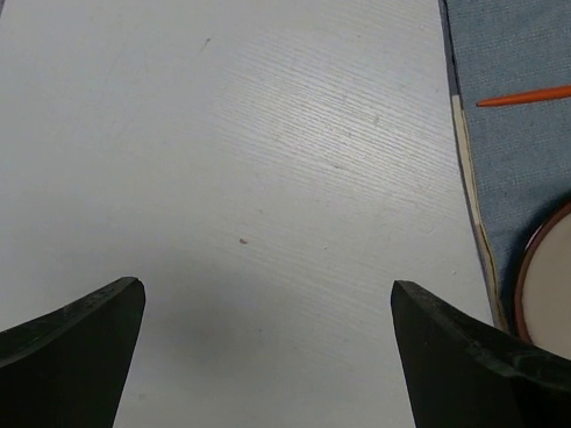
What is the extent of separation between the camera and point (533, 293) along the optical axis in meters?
0.393

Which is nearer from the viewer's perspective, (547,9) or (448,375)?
(448,375)

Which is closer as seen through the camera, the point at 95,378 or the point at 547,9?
the point at 95,378

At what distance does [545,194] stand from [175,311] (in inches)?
13.28

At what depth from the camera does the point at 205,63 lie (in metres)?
0.390

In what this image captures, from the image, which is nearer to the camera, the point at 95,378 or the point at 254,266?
the point at 95,378

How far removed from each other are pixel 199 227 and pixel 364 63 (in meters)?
0.198

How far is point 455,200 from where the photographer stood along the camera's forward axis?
39.7 centimetres

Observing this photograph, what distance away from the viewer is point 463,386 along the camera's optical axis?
9.2 centimetres

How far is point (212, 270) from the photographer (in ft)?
1.303

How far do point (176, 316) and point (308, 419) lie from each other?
152mm

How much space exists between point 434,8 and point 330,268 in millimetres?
235

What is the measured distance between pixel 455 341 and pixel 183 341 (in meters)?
0.341

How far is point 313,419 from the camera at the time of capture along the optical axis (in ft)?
1.328

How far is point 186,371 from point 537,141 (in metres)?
0.365

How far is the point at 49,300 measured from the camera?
397 mm

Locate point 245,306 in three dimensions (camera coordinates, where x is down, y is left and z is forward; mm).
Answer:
(82, 35, 399)

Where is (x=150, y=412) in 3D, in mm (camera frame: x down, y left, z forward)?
(180, 123, 403)

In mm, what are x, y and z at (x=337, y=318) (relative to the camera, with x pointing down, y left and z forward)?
(92, -46, 400)

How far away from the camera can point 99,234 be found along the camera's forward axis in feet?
1.297

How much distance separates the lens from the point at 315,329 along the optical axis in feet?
1.314
